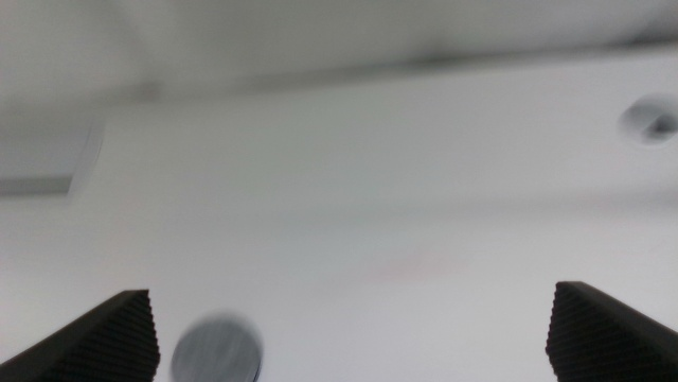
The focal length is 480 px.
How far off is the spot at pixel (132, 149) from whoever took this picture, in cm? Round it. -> Estimated at 63 centimeters.
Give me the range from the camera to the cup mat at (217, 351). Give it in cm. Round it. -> It's 44 centimeters away.
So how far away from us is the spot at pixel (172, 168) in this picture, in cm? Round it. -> Around 60 centimeters.
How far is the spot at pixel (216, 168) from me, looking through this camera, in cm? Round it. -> 58 centimeters from the camera.
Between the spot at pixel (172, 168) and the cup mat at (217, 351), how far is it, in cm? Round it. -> About 25 centimeters.
